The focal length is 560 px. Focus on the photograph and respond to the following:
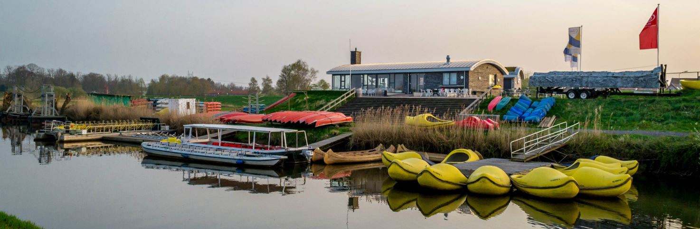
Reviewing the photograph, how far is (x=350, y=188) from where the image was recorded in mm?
16453

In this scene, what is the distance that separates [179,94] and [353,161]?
167 feet

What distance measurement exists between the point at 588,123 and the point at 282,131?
43.2 feet

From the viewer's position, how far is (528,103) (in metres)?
28.5

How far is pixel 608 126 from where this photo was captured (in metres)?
23.0

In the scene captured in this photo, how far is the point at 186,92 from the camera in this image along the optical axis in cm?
6988

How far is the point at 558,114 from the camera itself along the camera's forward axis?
2720 cm

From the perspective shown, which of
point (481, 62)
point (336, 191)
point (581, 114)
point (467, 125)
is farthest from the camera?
point (481, 62)

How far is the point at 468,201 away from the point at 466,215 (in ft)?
4.28

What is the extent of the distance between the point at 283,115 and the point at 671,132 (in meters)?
16.5

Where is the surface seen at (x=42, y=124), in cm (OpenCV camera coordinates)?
(-2222, 72, 4078)

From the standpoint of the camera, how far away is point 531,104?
2866cm

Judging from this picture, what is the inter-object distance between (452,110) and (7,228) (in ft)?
77.6

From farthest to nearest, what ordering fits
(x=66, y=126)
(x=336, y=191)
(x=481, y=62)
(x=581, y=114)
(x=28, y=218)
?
(x=481, y=62), (x=66, y=126), (x=581, y=114), (x=336, y=191), (x=28, y=218)

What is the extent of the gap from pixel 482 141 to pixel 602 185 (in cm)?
676

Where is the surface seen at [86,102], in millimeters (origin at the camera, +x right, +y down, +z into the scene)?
(-20581, -965, 44031)

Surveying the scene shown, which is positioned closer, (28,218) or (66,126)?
(28,218)

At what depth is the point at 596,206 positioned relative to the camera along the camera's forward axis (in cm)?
1361

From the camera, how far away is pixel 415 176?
16062 millimetres

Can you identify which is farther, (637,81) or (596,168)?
(637,81)

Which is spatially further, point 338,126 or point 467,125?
point 338,126

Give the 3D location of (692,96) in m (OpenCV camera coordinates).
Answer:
(16.57, -0.85, 27.28)

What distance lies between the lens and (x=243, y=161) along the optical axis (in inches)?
803
